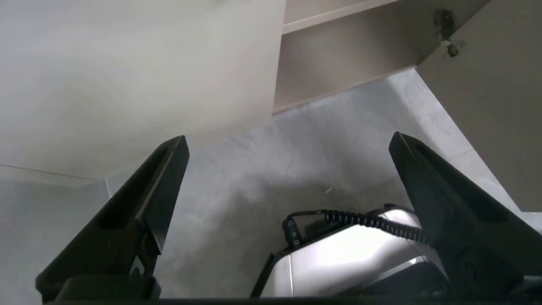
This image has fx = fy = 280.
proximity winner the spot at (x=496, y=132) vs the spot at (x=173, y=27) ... The spot at (x=173, y=27).
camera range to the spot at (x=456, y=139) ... 730 mm.
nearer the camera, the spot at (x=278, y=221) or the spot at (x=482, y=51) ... The spot at (x=482, y=51).
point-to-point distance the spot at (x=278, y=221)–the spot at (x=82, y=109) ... 495 mm.
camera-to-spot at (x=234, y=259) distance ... 669 mm.
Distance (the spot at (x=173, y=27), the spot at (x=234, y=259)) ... 567 mm.
